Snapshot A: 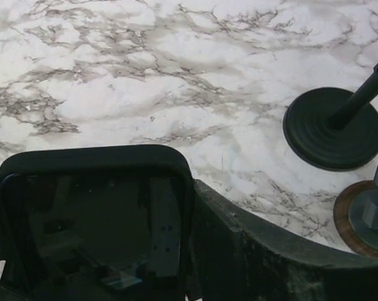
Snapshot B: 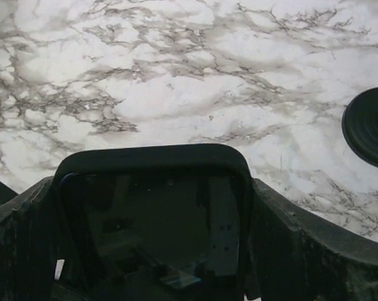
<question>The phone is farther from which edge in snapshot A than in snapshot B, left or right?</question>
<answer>right</answer>
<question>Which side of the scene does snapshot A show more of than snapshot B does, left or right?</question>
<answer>right</answer>
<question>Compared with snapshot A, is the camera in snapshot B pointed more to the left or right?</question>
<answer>left</answer>
